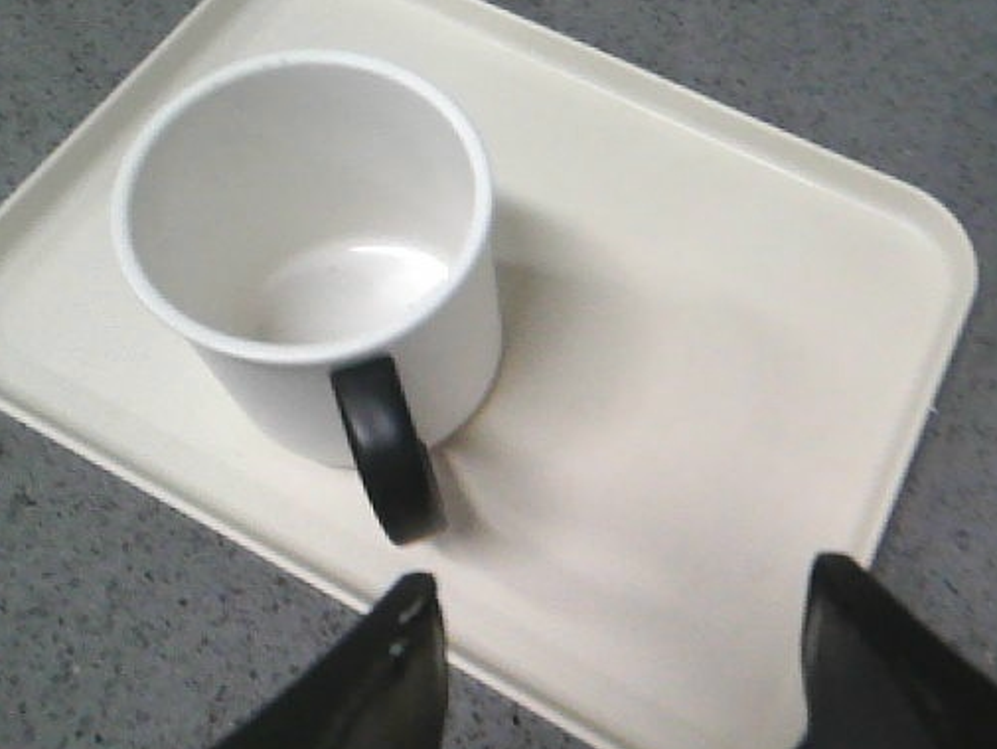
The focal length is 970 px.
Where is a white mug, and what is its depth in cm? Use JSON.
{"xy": [303, 200], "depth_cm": 30.9}
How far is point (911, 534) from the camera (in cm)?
31.0
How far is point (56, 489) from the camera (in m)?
0.302
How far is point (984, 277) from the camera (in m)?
0.355
